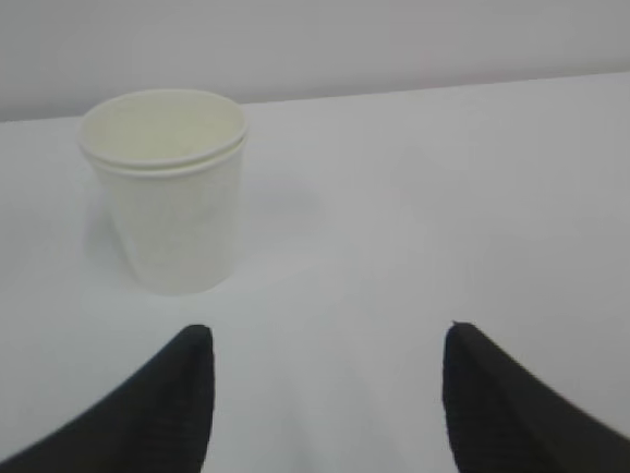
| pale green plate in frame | False. |
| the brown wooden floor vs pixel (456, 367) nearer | Not in this picture. |
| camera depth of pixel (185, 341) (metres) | 0.106 |
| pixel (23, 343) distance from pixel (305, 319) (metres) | 0.129 |
